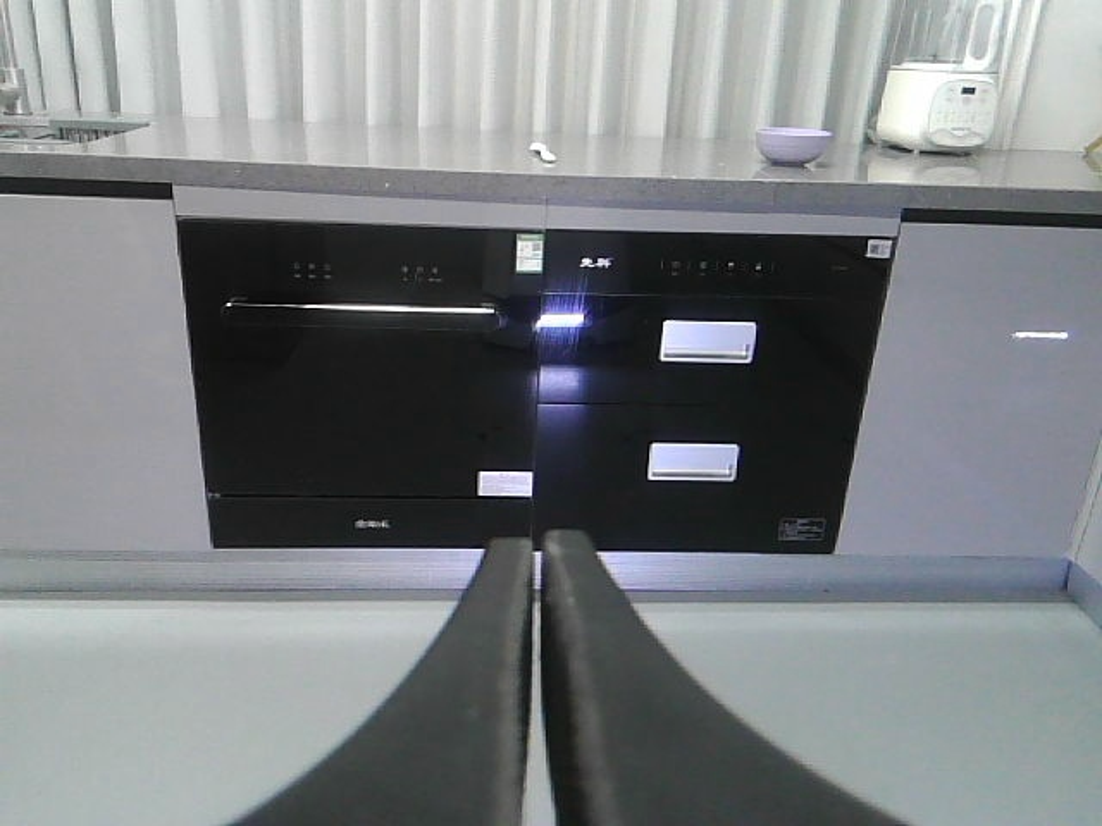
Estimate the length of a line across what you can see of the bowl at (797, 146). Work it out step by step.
Physical size ≈ 11.6 cm
Edge pixels: (758, 146), (827, 146)
Apparent size = 827 - 758 = 69 px
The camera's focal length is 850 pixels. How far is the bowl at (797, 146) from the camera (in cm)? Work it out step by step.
Depth = focal length * physical size / apparent size = 850 * 11.6 / 69 = 142.9 cm
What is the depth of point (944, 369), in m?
1.50
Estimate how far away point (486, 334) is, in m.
1.44
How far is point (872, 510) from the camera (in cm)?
161.4
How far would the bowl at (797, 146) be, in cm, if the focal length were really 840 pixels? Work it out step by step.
Depth = focal length * physical size / apparent size = 840 * 11.6 / 69 = 141.2 cm
